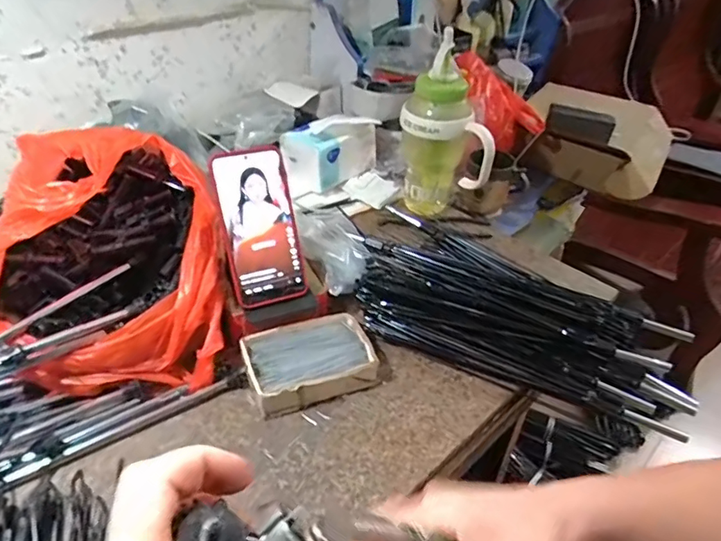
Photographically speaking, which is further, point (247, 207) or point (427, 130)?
point (427, 130)

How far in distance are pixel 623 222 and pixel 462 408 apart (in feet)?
3.192

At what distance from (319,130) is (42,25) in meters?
0.388

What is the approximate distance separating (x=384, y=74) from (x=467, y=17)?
1.393 ft

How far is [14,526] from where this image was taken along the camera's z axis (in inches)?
15.11

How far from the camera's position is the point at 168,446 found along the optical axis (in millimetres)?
486

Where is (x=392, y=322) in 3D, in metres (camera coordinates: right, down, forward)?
(0.038, 0.062, 0.608)

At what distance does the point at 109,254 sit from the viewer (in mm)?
539

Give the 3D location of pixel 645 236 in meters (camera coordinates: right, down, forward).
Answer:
(0.740, -0.087, 1.327)

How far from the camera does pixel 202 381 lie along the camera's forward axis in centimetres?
53.6

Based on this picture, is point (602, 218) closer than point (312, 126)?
No

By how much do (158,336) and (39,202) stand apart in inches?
6.26

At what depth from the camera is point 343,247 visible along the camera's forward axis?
0.650m

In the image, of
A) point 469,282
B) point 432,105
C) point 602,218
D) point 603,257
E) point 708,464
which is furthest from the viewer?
point 603,257

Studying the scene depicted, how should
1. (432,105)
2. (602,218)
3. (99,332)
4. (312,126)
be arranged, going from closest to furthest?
(99,332), (432,105), (312,126), (602,218)

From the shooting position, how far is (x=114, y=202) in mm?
585

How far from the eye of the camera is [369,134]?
879 millimetres

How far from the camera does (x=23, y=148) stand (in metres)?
0.485

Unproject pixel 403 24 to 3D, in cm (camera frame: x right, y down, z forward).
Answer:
(8.7, -49.2, 102.1)

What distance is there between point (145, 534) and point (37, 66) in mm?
733

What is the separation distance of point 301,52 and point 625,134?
0.654 m

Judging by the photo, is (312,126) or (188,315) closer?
(188,315)

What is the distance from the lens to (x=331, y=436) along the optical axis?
501 mm
